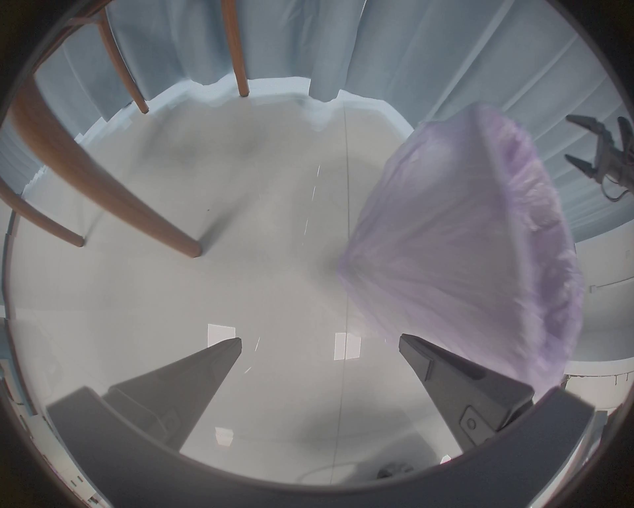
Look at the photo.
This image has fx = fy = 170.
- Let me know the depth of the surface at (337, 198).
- 0.296 metres
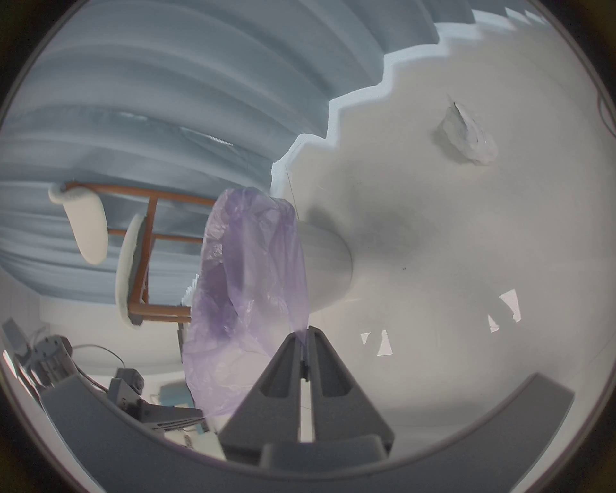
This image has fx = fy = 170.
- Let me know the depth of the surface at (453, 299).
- 0.195 metres
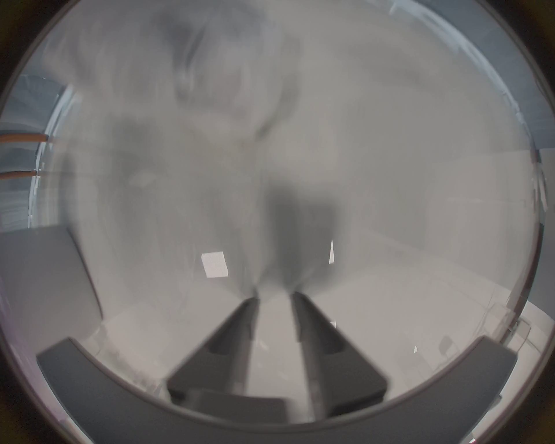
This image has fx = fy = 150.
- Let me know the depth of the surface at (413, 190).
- 0.086 metres
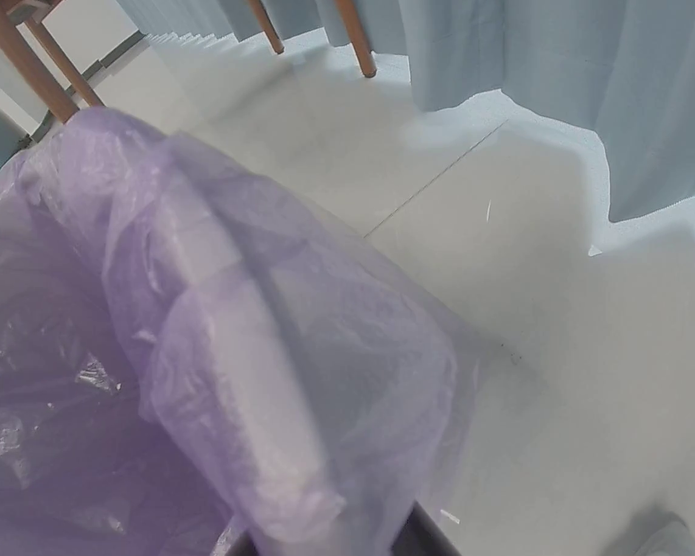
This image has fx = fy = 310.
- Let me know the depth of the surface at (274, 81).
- 0.595 metres
